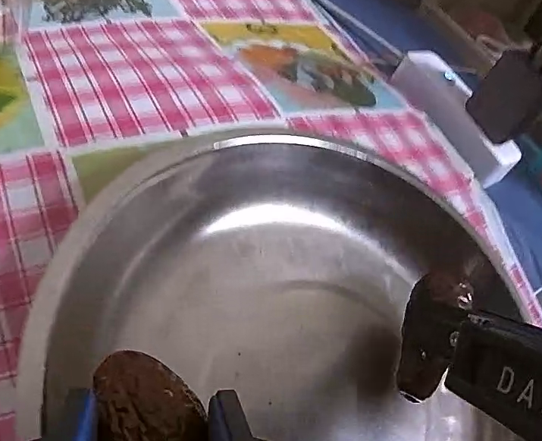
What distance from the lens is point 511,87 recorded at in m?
0.290

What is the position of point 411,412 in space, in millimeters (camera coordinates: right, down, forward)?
(69, 83, 194)

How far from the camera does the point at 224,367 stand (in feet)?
0.564

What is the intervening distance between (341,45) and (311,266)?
22.9cm

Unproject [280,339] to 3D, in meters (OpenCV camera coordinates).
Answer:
(0.005, 0.049, 0.189)

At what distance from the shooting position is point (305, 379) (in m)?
0.184

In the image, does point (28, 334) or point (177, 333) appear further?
point (177, 333)

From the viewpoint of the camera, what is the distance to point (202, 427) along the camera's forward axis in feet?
0.349

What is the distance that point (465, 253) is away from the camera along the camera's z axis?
22.8 cm

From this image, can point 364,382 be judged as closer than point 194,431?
No

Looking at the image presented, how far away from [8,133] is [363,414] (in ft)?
0.672

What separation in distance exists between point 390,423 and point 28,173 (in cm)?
19.3

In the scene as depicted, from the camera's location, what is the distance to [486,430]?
19.9 centimetres

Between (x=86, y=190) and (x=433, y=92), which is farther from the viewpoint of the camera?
(x=433, y=92)

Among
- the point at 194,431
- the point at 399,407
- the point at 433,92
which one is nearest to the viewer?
the point at 194,431

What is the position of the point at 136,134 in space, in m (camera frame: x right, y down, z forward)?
(-0.063, -0.042, 0.215)

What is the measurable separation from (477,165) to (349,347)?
19.8cm

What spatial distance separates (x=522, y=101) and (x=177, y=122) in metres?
0.238

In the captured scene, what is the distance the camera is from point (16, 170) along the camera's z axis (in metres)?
0.180

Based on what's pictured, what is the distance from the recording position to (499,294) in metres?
0.219

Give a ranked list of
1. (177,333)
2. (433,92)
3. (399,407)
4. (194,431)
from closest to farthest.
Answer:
(194,431), (177,333), (399,407), (433,92)

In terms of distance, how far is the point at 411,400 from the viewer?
0.190m

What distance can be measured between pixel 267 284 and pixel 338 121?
4.88 inches
